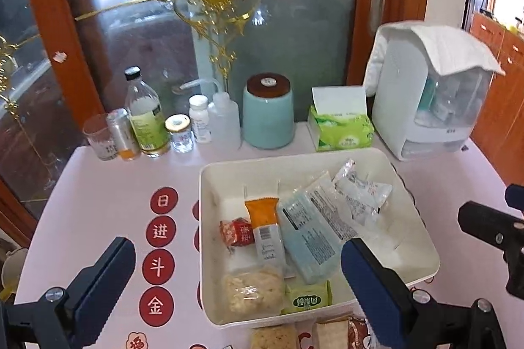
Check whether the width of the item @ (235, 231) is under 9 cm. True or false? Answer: True
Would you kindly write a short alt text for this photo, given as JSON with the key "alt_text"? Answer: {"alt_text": "A tray of packaged items on a table, with bottles and a tissue pack behind it and dark gripper jaws in front"}
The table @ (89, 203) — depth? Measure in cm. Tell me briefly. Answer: Looks like 47.7 cm.
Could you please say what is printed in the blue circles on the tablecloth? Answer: The circles are red, with Chinese characters
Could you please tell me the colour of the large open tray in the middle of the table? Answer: Off-white
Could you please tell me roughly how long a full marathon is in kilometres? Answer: About 42 kilometres
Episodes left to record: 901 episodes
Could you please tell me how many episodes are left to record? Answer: There are 901 episodes left to record.
